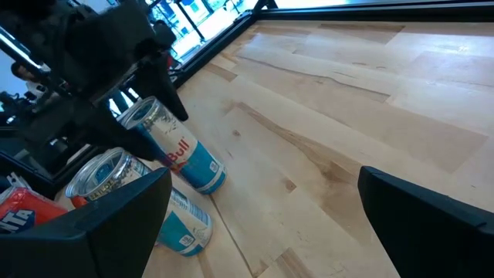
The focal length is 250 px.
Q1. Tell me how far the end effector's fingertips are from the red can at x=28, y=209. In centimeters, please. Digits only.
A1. 43.4

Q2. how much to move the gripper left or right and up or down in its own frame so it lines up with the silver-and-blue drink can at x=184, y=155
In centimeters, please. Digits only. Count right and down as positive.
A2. [-8.0, 6.3]

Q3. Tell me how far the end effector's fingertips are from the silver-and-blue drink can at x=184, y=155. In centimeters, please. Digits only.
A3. 19.6

